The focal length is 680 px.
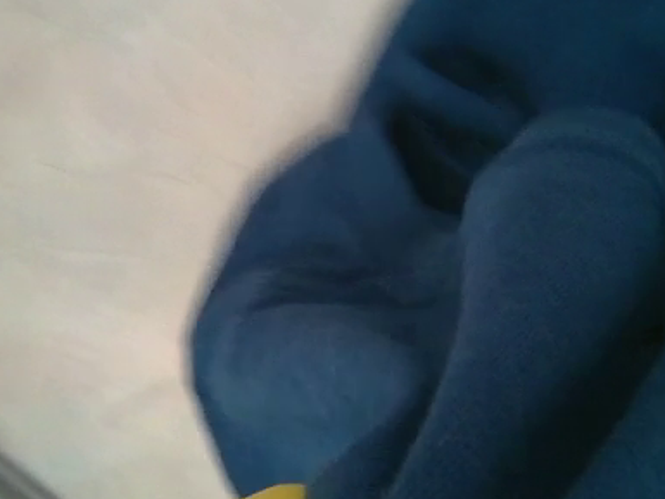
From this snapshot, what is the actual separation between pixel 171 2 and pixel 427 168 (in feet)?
0.663

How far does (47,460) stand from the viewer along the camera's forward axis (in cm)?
44.6

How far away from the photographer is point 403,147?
0.278 meters

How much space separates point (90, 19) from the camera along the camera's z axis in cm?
42.0

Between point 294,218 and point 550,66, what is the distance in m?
0.122

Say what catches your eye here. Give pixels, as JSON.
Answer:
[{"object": "fabric", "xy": [586, 197]}]

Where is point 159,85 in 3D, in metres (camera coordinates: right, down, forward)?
(-0.099, -0.094, 0.388)

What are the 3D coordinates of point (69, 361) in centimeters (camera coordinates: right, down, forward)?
(-17.1, 7.3, 43.2)

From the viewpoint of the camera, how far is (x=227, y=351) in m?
0.278

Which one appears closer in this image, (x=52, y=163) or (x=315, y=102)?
(x=315, y=102)

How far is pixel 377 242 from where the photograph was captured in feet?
0.910

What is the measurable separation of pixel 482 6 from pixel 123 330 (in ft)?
0.885

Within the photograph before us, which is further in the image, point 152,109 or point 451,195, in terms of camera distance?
point 152,109

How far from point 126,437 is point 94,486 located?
4.8 centimetres

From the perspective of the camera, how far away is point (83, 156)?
1.389 feet

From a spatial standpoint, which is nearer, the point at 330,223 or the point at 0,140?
the point at 330,223

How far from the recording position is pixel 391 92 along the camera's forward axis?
0.294 meters

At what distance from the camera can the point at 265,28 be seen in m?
0.346
